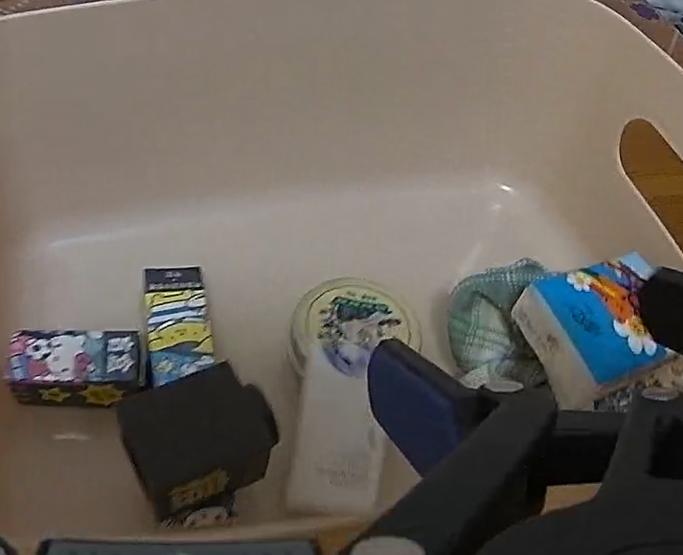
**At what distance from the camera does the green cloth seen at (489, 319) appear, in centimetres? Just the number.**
27.9

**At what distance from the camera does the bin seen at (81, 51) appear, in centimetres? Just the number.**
25.1

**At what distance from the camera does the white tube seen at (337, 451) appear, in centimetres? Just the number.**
25.7

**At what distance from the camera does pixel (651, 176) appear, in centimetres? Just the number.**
41.8

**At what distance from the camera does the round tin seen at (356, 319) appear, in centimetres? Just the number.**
28.6

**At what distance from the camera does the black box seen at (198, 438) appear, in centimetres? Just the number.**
20.5

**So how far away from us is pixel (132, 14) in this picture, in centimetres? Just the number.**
24.9

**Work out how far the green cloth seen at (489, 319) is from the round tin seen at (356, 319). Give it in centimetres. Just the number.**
5.3

